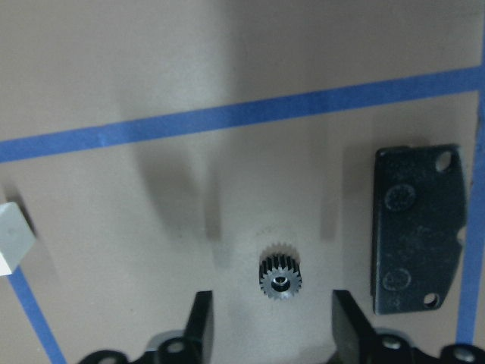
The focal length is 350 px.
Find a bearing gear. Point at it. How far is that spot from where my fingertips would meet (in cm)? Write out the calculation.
Where the fingertips would meet: at (271, 309), depth ≈ 16.0 cm
Bearing gear: at (280, 274), depth ≈ 17.7 cm
Forward = object depth - fingertip depth = 17.7 - 16.0 = 1.7 cm
Right of the fingertips ≈ 0.6 cm
Down from the fingertips ≈ -1.1 cm
Distance = √(forward² + right² + down²) = √(1.7² + 0.6² + (-1.1)²) = 2.1 cm
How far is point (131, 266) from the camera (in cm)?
18.5
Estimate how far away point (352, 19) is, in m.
0.139
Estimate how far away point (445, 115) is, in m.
0.153
